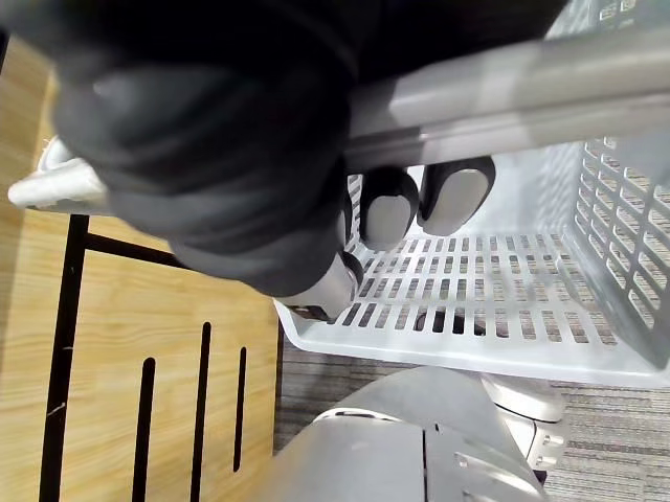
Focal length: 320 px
Input: Work out how far the spot at column 70, row 355 is from the camera's viewpoint. Measure in meters.
Output: ~0.316 m.
Input: By what amount is the spot at column 58, row 291 deeper than the grey plastic basket at column 503, row 315? Measure in meters.
Output: ~0.063 m.
Input: How far away does the spot at column 42, row 130 sit from the point where this was shot? Measure in meters.
Output: ~0.302 m.
Input: depth of the spot at column 635, row 229
Measure in meters.
Output: ~0.206 m.
